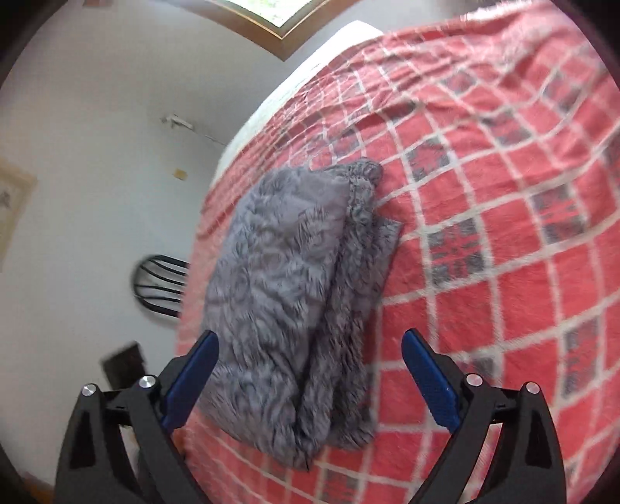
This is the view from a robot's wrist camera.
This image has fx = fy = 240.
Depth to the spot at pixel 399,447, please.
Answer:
That's 130 millimeters.
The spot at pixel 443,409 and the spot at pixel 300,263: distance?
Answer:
My estimate is 129 millimeters.
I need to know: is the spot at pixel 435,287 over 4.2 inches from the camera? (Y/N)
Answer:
Y
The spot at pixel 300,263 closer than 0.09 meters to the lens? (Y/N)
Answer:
N
